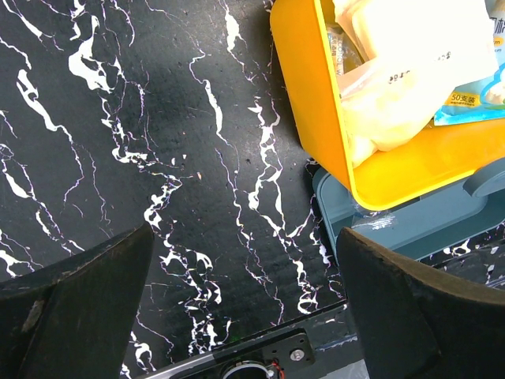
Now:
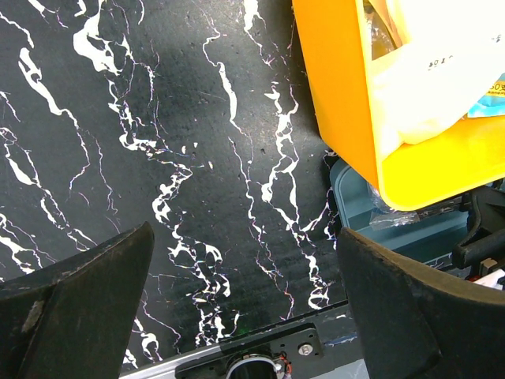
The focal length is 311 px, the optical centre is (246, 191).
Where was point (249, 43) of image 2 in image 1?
[232, 61]
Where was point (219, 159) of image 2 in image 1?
[207, 170]
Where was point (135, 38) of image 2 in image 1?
[126, 59]
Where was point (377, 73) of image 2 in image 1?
[345, 85]
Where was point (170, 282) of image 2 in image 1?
[162, 290]
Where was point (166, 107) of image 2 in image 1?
[156, 122]
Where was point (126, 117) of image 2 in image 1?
[118, 131]
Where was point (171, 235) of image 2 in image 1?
[163, 244]
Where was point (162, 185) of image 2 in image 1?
[154, 196]
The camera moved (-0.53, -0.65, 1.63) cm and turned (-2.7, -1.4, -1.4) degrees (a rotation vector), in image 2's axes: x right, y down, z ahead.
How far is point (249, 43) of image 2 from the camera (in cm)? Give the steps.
Same point in image 1: (232, 61)
Lens distortion: small
With the camera's turn undone = (232, 61) rotated by (2.7, 1.4, 1.4) degrees = (243, 43)
Disparity in x = 243 - 249 = -6 px, too small to triangulate
Estimated depth ~ 25.2 cm
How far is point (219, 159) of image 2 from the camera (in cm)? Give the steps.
Same point in image 1: (207, 170)
Lens distortion: small
With the camera's turn undone = (207, 170) rotated by (2.7, 1.4, 1.4) degrees = (215, 154)
Disparity in y = 154 - 159 = -5 px, too small to triangulate
Estimated depth ~ 29.2 cm
